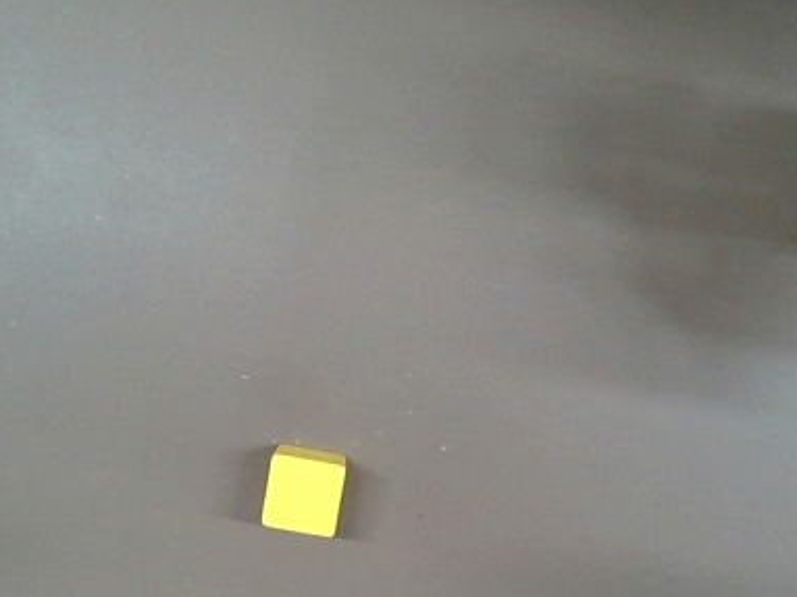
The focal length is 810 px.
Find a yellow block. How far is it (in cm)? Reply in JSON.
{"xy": [304, 491], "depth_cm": 53.4}
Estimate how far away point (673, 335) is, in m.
0.573
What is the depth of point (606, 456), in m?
0.583
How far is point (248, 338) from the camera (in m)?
0.569
